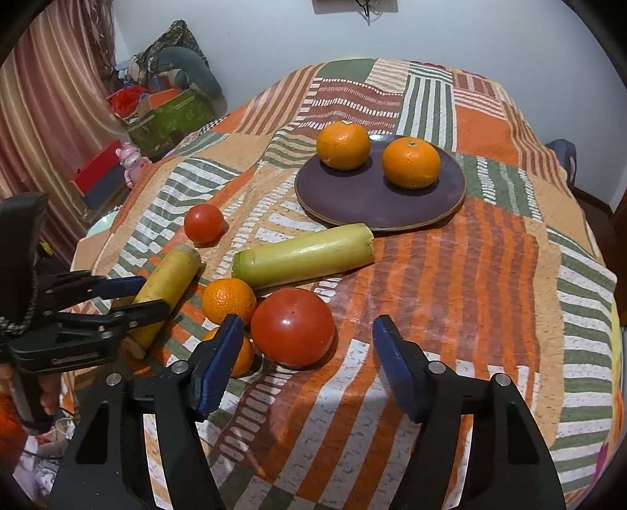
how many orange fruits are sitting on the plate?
just two
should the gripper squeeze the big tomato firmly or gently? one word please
gently
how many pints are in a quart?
two pints
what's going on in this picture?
black gripper jaws reach over a bed with a patterned patchwork cover, where some round fruit, tomatoes, long greenish-yellow pieces and a dark plate are laid out.
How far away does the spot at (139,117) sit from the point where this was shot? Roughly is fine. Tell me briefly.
It's about 101 centimeters away.
